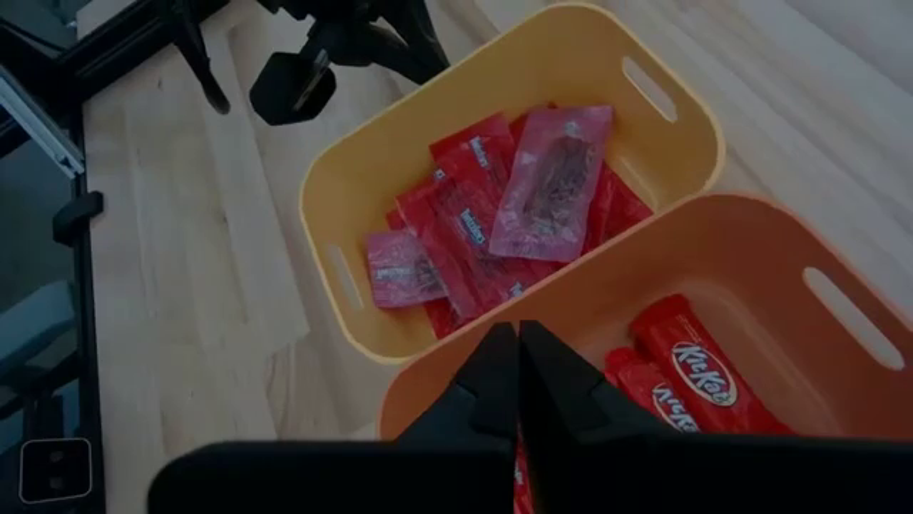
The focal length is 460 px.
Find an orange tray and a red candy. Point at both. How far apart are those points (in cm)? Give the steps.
Orange tray: at (728, 252), depth ~ 23.5 cm
Red candy: at (728, 409), depth ~ 22.0 cm
Difference across the image ~ 7.6 cm
Depth difference = 23.5 - 22.0 = 1.5 cm
Straight-line distance = sqrt(difference across the image**2 + depth difference**2) = sqrt(7.6**2 + 1.5**2) = 7.7 cm
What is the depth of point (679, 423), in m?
0.224
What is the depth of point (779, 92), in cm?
28.6
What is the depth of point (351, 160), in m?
0.290
